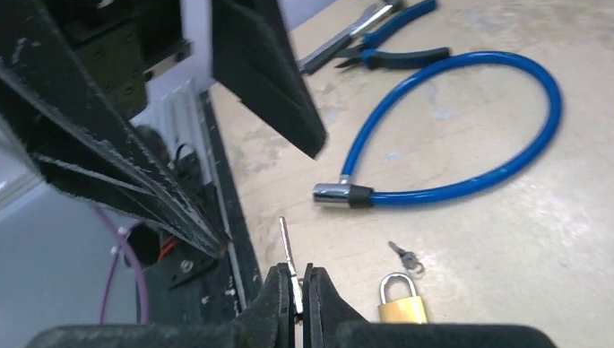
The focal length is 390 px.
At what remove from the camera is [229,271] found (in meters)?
0.422

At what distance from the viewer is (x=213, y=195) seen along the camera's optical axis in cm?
50.3

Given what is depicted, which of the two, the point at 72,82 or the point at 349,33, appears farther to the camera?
the point at 349,33

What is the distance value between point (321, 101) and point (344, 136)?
0.258 ft

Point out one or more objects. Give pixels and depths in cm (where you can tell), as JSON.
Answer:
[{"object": "small brass padlock", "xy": [402, 302], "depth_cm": 31.2}, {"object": "blue cable lock", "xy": [492, 175]}, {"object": "key", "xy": [287, 242], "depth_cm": 40.8}]

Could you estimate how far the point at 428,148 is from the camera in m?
0.400

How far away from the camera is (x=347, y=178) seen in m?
0.409

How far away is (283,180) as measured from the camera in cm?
46.7

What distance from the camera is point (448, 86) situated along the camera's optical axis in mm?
434

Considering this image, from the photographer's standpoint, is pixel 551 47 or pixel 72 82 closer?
pixel 72 82

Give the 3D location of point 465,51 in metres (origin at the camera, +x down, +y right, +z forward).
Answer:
(-0.140, 0.182, 0.453)

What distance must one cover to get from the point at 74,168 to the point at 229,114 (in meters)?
0.462

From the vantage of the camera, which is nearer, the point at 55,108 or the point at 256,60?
the point at 55,108

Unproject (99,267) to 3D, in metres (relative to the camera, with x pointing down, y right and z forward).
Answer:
(0.127, -0.281, 0.519)

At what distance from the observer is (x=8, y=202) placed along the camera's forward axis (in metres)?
0.764

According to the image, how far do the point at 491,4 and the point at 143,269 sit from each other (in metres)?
0.533

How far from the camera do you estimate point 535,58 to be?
40.4 centimetres

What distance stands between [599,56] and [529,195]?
6.50 inches
